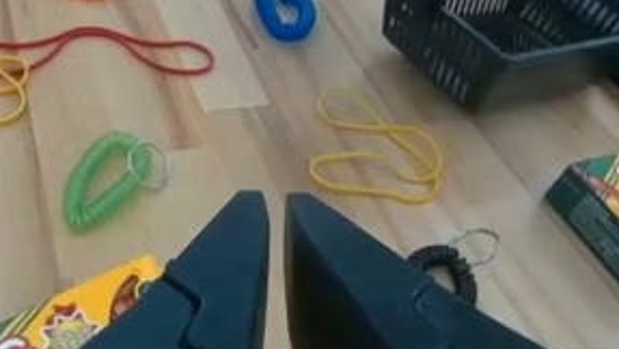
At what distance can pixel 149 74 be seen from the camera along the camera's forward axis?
1.297 feet

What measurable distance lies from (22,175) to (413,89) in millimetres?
241

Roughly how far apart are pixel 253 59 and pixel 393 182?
11.7cm

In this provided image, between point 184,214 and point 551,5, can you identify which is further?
point 551,5

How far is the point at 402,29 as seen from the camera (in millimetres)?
446

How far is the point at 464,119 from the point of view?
43.7cm

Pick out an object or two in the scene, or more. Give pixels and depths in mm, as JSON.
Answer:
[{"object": "small black basket", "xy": [516, 22], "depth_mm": 529}]

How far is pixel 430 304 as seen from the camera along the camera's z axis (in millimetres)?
73

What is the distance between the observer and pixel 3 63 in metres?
0.37

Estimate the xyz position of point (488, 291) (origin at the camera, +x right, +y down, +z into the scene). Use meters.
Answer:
(0.083, 0.054, 0.350)

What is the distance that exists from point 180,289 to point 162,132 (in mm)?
304

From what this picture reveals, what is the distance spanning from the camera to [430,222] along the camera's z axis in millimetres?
371

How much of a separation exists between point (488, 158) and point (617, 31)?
6.02 inches

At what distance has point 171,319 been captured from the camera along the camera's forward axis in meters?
0.07

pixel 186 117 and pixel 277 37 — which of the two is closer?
pixel 186 117

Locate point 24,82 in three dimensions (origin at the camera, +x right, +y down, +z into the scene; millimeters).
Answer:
(-157, -50, 366)

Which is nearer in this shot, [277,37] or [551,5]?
[277,37]

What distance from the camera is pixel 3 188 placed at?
31.7cm
